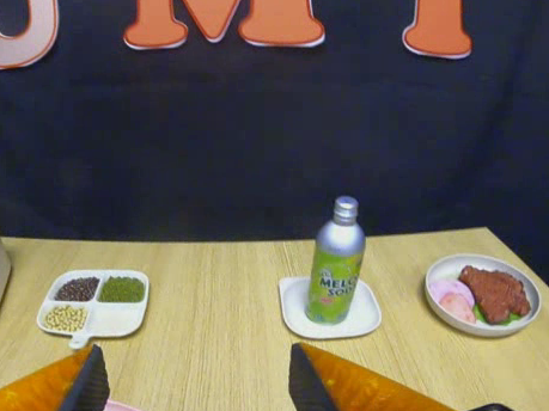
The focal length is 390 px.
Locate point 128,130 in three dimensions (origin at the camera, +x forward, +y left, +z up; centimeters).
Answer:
(70.3, 27.7, 16.6)

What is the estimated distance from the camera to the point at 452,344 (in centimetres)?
44.8

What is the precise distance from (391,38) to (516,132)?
360mm

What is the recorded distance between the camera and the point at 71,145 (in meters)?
0.71

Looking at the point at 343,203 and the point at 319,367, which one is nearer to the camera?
the point at 319,367

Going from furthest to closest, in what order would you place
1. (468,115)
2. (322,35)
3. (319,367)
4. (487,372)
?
(468,115) → (322,35) → (487,372) → (319,367)

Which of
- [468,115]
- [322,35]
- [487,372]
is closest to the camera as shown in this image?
[487,372]

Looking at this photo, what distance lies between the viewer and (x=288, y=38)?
62.5 centimetres

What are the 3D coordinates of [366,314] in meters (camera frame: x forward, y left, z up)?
(0.514, -0.132, -0.171)

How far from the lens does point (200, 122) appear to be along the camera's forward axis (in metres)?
0.70

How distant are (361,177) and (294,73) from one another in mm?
262

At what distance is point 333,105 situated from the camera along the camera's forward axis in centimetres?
68.8

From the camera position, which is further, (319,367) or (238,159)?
(238,159)

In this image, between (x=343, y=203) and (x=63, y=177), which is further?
(x=63, y=177)

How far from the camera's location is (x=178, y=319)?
50.4 centimetres

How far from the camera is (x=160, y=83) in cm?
65.9

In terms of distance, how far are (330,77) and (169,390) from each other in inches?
24.04

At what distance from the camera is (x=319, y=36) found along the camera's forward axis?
62.4cm

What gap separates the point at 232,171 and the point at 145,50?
0.31m

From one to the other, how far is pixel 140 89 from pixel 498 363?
76.5 centimetres

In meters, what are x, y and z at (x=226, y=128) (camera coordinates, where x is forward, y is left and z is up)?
(0.706, 0.085, 0.163)

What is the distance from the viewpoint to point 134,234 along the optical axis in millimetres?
816

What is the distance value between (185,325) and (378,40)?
0.62 meters
